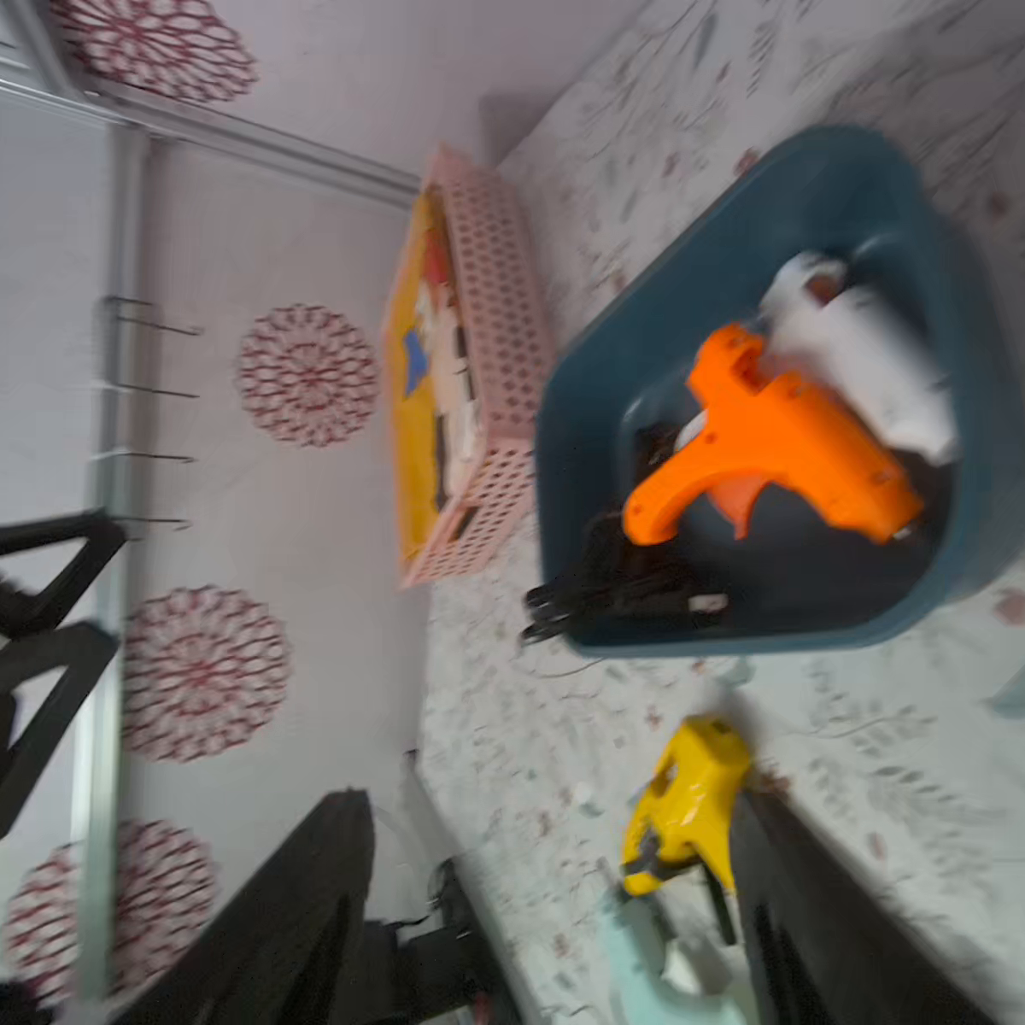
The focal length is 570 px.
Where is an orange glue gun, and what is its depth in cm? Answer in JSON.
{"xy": [780, 432], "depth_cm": 22.5}
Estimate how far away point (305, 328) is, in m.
0.74
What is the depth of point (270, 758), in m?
0.77
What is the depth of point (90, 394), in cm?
64.1
